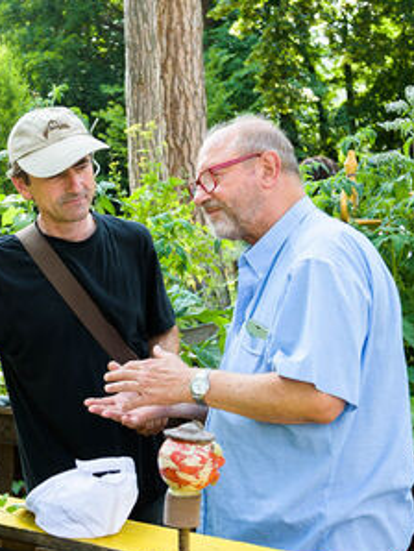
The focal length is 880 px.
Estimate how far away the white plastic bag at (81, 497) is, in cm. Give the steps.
Opposite edges: (25, 497), (138, 496)
Real size ≈ 22.7 cm
Size in the image = √((138 − 25)² + (497 − 496)²) = 113 px
Distance from the camera = focal length × real size ÷ size in the image = 880 × 22.7 ÷ 113 = 176.8 cm
